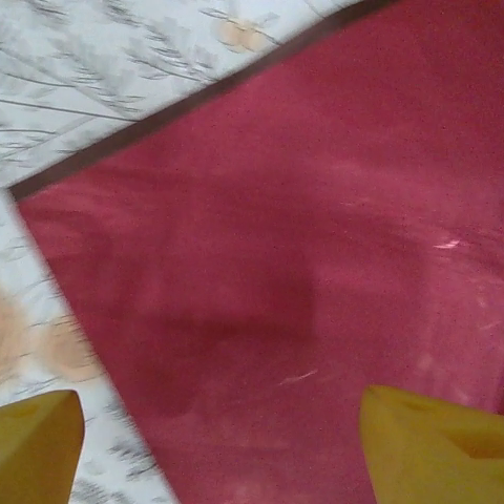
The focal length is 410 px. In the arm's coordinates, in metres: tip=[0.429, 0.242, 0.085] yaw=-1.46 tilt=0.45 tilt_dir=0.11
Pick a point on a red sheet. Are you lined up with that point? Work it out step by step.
Red sheet: pixel (329, 233)
Spot straight below the gripper: (218, 345)
Error right in the image ≈ 0.043 m
Error up in the image ≈ 0.043 m
Image right, in the arm's axes = (cos(yaw), sin(yaw)) = (cos(-1.46), sin(-1.46)) = (0.111, -0.994)
Image up, in the arm's axes = (-sin(yaw), cos(yaw)) = (0.994, 0.111)
Move = error right × image right + error up × image up = 0.043 × (0.111, -0.994) + 0.043 × (0.994, 0.111) = (0.048, -0.038) m
Goal = tip + move = (0.429, 0.242) + (0.048, -0.038) = (0.477, 0.204) m
Distance to move = √(0.048² + (-0.038)²) = 0.061 m
Lined up (within 0.02 m)? 0.061 ≥ 0.02, so no
